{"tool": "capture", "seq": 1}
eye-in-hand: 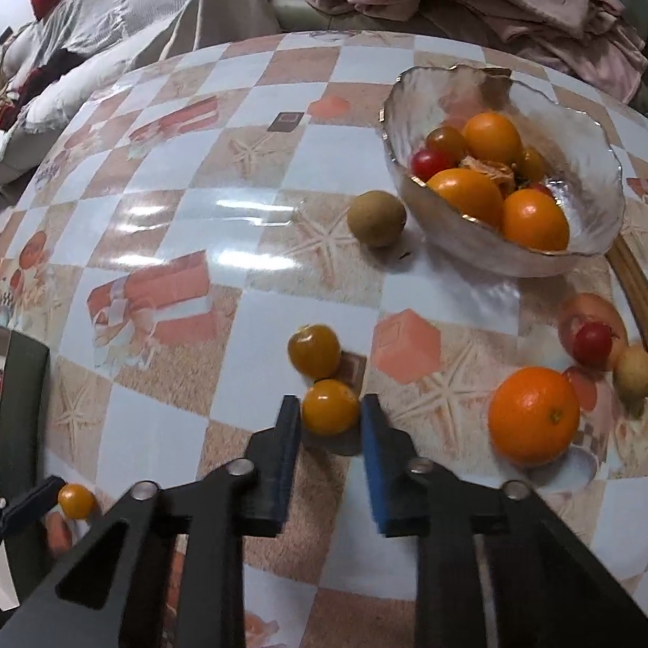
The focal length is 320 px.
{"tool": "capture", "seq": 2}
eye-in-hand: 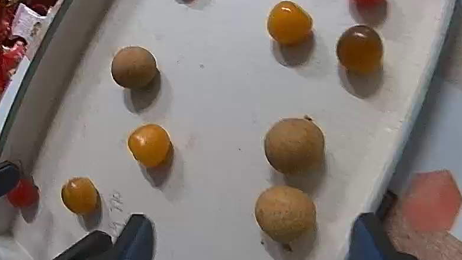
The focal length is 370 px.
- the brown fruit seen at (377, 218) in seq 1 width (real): 26mm
